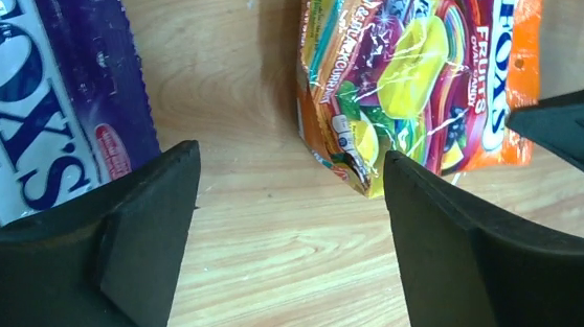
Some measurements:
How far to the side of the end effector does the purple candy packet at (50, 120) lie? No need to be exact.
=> About 68 millimetres to the left.
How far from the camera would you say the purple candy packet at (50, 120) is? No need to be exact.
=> Roughly 117 millimetres from the viewpoint.
